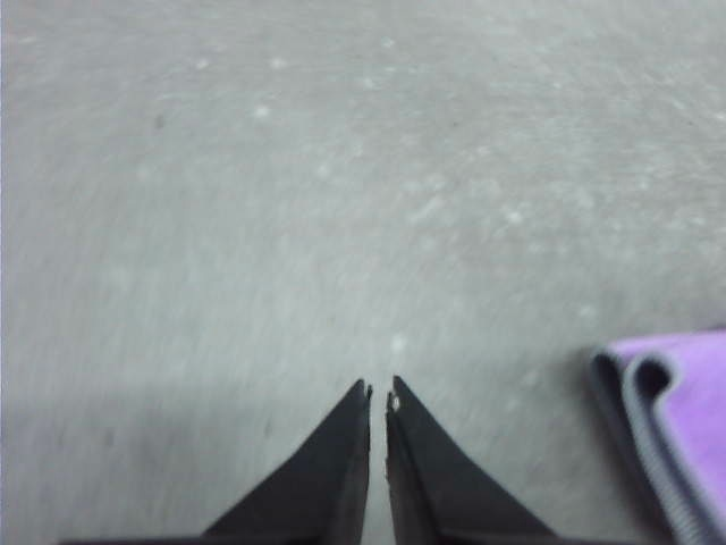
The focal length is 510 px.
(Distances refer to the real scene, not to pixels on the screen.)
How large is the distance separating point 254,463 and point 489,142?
314 mm

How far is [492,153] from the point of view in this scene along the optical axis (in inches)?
16.79

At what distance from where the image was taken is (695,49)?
59.2cm

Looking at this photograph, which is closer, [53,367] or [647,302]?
[53,367]

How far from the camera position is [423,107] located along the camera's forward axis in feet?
1.501

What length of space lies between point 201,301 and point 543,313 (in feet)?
0.694

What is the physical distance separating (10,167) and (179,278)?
0.514 feet

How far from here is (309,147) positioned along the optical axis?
0.405 metres

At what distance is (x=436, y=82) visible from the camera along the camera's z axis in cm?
48.4

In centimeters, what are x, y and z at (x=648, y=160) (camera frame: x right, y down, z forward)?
(23.2, -9.5, 44.5)

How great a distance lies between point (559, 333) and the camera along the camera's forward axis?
12.65 inches

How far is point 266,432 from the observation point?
0.855 feet

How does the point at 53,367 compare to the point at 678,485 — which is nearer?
the point at 678,485

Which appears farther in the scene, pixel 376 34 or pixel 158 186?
pixel 376 34

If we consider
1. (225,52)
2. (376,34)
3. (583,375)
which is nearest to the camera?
(583,375)

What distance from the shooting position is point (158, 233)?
33.3 cm

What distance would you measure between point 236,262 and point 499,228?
0.185m

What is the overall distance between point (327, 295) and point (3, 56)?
0.364 m

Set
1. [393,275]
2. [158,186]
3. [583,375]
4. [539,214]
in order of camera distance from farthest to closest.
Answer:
[539,214], [158,186], [393,275], [583,375]

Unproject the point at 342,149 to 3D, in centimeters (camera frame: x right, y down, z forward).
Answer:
(-2.8, -9.7, 40.8)

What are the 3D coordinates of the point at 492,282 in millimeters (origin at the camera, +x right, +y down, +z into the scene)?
(76, 7, 341)

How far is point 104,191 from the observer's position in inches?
13.79

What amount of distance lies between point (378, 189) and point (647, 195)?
21.8cm
